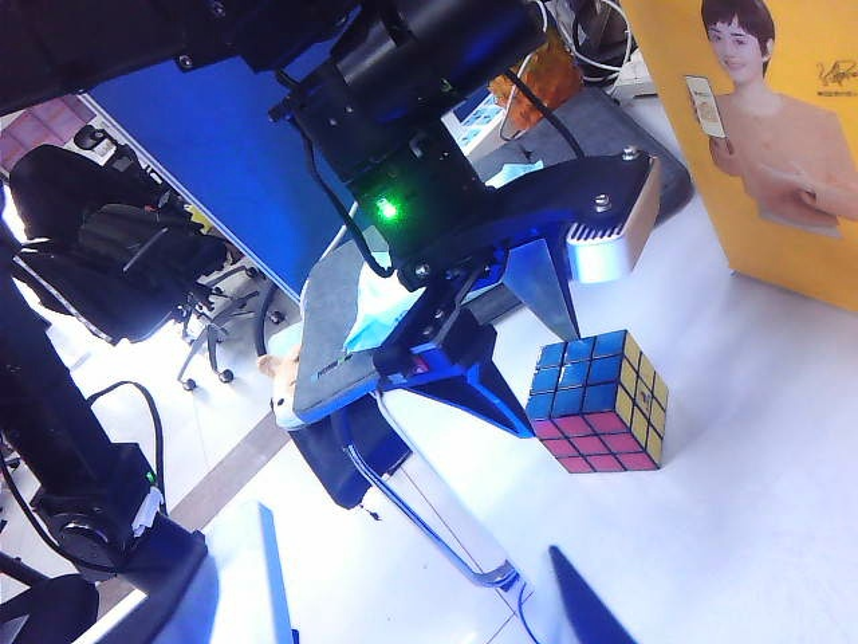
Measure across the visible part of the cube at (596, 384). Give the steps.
Physical size: about 7.8 cm
Opposite edges: (594, 337), (600, 471)
Apparent size = sqrt((600 - 594)^2 + (471 - 337)^2) = 134 px
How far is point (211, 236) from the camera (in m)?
3.002
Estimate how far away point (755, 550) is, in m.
0.283
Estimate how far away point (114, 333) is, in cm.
276.9
